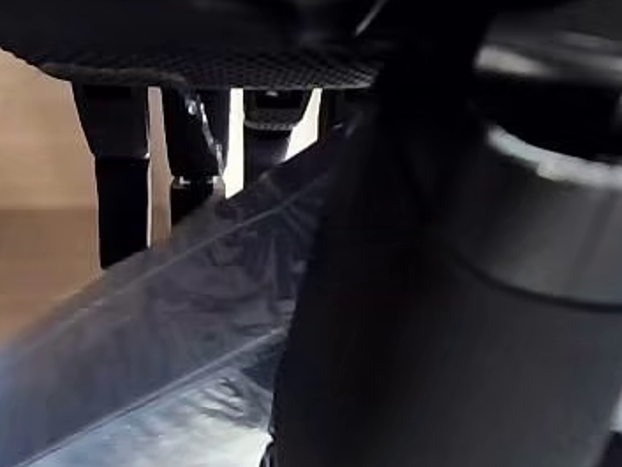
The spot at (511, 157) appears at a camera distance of 43 millimeters.
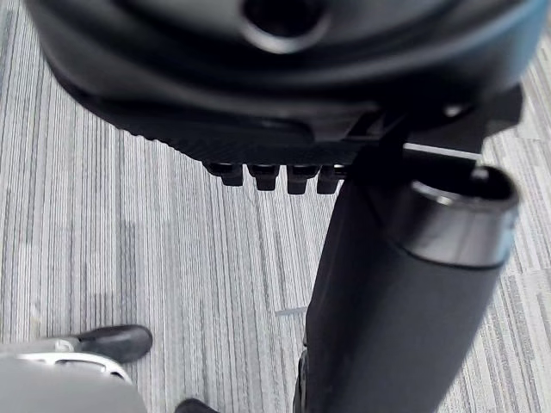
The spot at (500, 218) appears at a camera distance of 36 millimeters.
